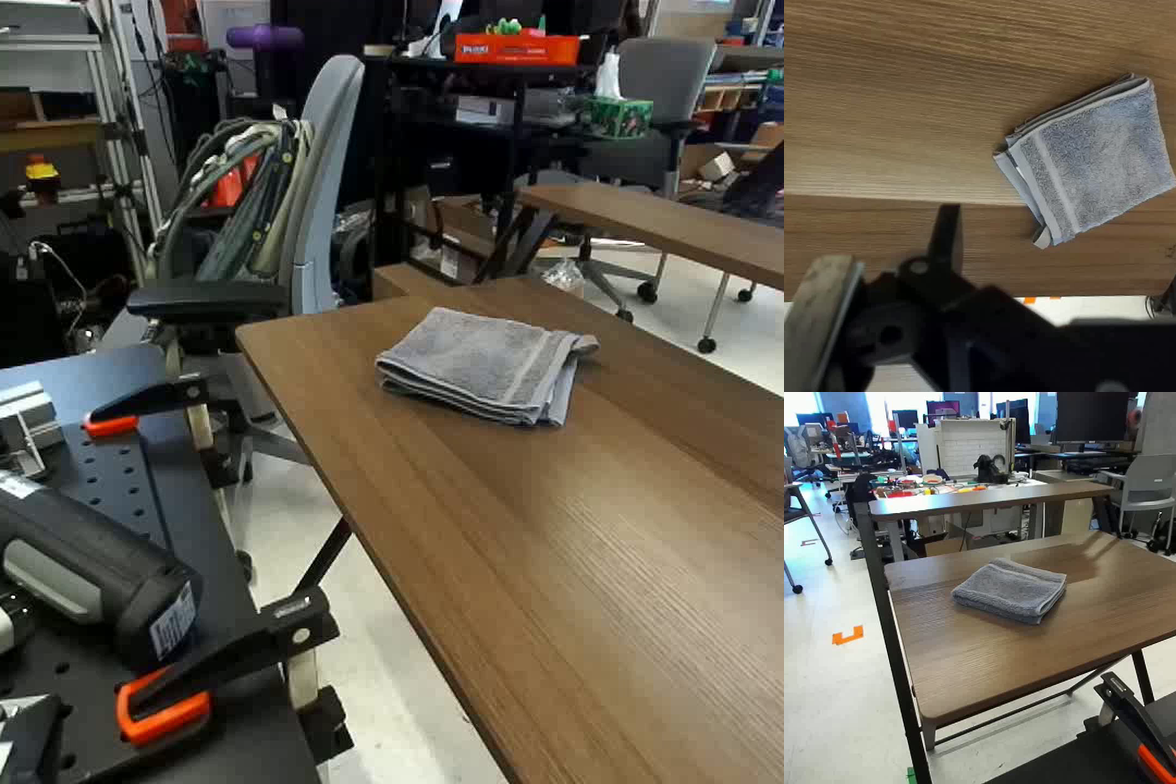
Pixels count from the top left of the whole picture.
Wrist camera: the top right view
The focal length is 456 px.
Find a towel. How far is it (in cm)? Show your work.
Location: (1100, 158)
Opposite edges: (1019, 194), (1161, 127)
Span in the image = √((1161 − 1019)² + (194 − 127)²) = 157 px
Real span ≈ 17.7 cm
Depth = focal length × real span ÷ span in the image = 456 × 17.7 ÷ 157 = 51.4 cm
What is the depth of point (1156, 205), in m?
0.594
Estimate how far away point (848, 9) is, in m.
0.393
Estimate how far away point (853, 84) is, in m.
0.428
